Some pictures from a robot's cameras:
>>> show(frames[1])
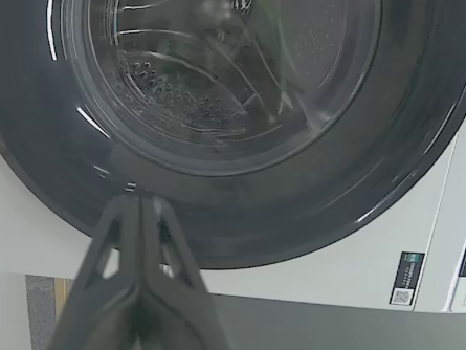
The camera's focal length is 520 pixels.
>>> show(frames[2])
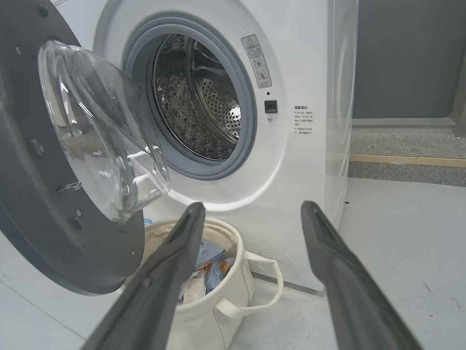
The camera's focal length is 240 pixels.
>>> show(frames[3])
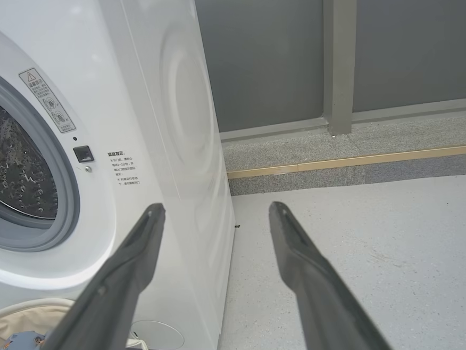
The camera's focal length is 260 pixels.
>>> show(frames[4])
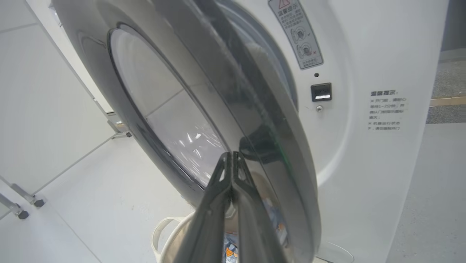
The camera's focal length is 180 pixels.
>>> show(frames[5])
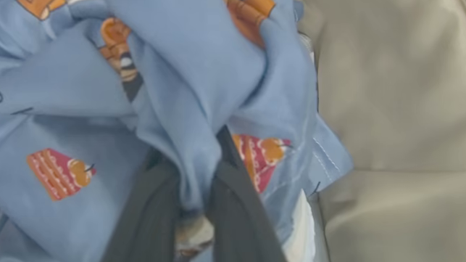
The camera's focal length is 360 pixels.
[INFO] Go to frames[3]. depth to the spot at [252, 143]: 122.5 centimetres
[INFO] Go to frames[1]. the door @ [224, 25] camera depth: 51.3 centimetres
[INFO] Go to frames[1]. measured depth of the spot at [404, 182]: 48.6 centimetres
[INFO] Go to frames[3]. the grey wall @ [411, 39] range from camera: 104.2 centimetres
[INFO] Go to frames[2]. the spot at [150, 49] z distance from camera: 51.0 centimetres
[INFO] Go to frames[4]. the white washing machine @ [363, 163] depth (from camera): 22.6 centimetres
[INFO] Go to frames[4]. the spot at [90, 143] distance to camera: 153.0 centimetres
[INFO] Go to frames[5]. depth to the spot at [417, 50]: 15.6 centimetres
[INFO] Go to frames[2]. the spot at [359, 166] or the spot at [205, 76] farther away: the spot at [359, 166]
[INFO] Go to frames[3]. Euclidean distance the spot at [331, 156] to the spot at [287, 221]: 96.8 centimetres
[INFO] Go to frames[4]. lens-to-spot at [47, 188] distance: 142.0 centimetres
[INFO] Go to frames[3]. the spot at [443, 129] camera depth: 103.8 centimetres
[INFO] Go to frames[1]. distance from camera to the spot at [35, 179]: 51.7 centimetres
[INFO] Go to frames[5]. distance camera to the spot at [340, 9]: 18.2 centimetres
